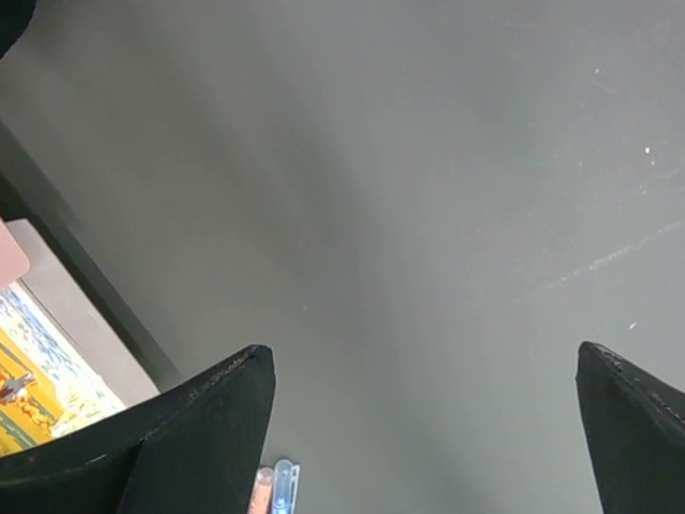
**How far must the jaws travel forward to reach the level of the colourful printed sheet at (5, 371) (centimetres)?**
In the gripper's forward direction, the gap from the tips to the colourful printed sheet at (5, 371) measures 7.4 cm.

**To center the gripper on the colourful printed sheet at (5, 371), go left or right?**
From the hand's current position, the colourful printed sheet at (5, 371) is to the left.

